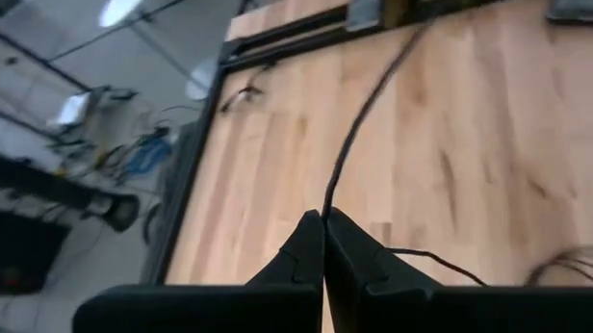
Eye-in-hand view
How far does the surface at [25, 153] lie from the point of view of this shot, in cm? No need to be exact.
The surface at [25, 153] sits about 281 centimeters away.
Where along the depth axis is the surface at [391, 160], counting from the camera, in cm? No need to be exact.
Roughly 41 centimeters from the viewpoint.
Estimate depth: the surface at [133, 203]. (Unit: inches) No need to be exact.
It's roughly 74 inches from the lens.
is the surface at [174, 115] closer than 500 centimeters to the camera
Yes
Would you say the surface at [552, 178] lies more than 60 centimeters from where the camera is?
No
